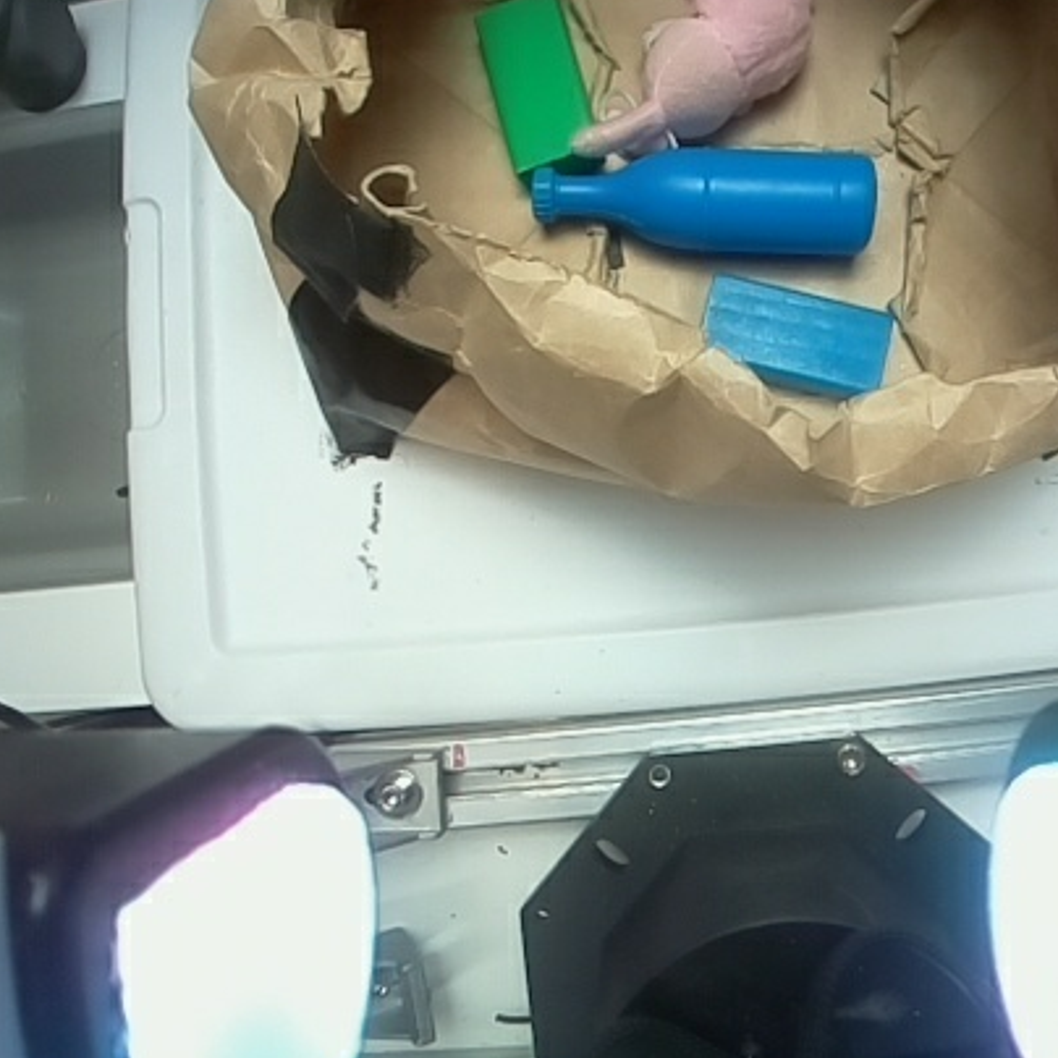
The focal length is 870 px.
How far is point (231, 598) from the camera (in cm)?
29.9
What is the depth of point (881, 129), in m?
0.30
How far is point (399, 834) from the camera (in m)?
0.29
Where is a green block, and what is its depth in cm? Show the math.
Location: (535, 77)
Endpoints: (493, 96), (581, 71)
Apparent span = √((581 − 493)² + (96 − 71)²) = 91 px
True span ≈ 3.2 cm
Depth = focal length × true span ÷ apparent span = 870 × 3.2 ÷ 91 = 30.6 cm
